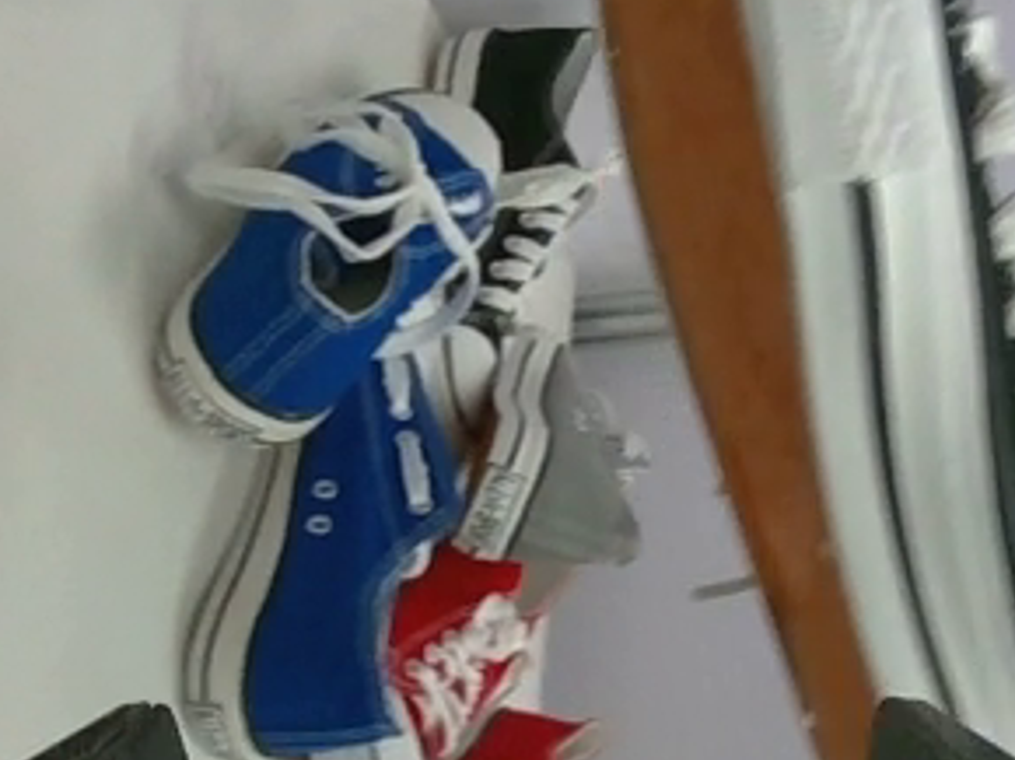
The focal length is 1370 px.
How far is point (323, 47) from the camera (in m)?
0.648
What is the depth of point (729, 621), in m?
0.950
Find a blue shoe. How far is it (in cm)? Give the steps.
Position in the image: (348, 264)
Endpoints: (295, 438), (362, 101)
Size in pixels = sqrt((362 - 295)^2 + (438 - 101)^2) = 344 px
Physical size: about 13.8 cm
Depth = focal length * physical size / size in pixels = 1370 * 13.8 / 344 = 55.0 cm
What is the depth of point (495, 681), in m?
0.684
